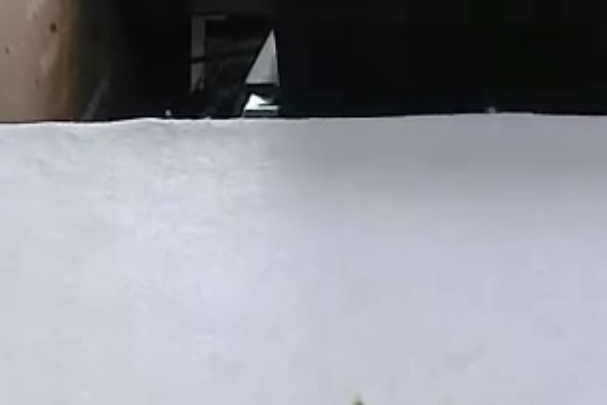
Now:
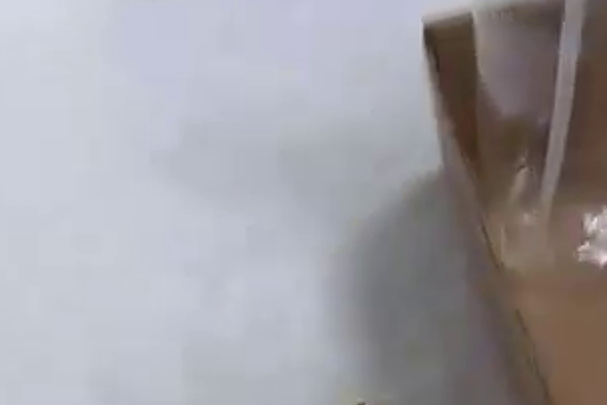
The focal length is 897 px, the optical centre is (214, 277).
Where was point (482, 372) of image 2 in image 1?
out of view
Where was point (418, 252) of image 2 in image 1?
out of view
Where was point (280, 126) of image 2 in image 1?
out of view
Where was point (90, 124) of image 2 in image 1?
out of view
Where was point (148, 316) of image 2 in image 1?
out of view
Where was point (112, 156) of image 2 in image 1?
out of view
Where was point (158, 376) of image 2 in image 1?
out of view
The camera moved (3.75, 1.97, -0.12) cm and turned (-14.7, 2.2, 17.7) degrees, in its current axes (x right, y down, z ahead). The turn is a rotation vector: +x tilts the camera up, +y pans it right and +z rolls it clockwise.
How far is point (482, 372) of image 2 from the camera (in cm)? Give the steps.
In image 1: out of view, so can't triangulate
Depth by eye ≈ 22.2 cm
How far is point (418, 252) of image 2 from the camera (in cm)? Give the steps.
In image 1: out of view, so can't triangulate
Depth by eye ≈ 24.6 cm
